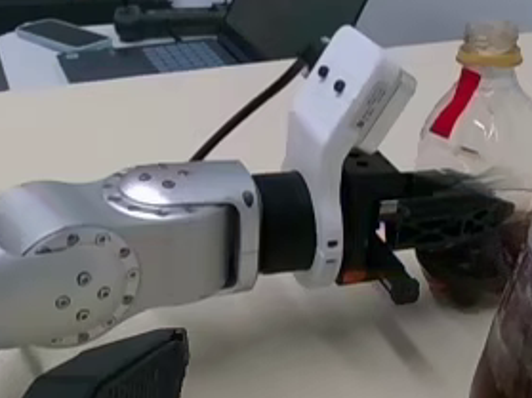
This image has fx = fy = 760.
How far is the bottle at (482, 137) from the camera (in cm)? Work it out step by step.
Physical size ≈ 14.3 cm
Edges: (479, 306), (485, 24)
Apparent size = sqrt((485 - 479)^2 + (306 - 24)^2) = 282 px
Distance from the camera = focal length * physical size / apparent size = 760 * 14.3 / 282 = 38.5 cm
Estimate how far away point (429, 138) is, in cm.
37.2
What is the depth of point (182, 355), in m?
0.100
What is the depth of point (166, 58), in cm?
92.1
